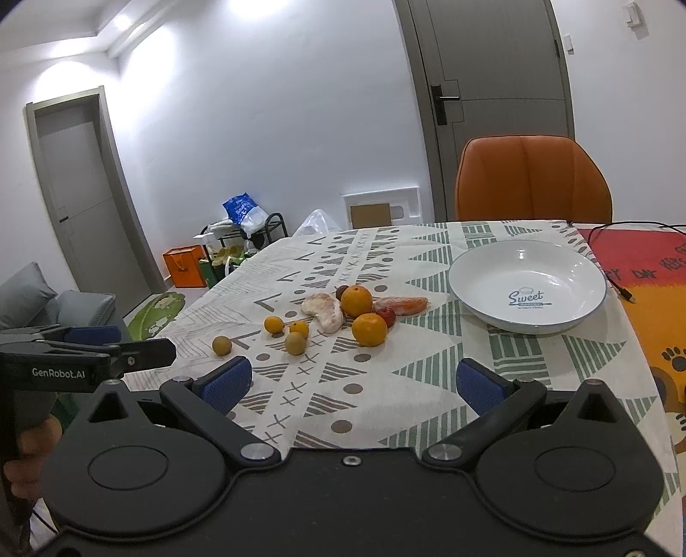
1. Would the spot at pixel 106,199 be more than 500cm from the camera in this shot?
no
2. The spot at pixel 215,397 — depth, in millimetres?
99
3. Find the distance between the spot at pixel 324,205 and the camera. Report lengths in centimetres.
201.2
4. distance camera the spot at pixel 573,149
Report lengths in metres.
0.702
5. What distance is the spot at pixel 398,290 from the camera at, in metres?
0.450
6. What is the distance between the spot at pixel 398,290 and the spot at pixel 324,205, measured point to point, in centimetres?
165.9
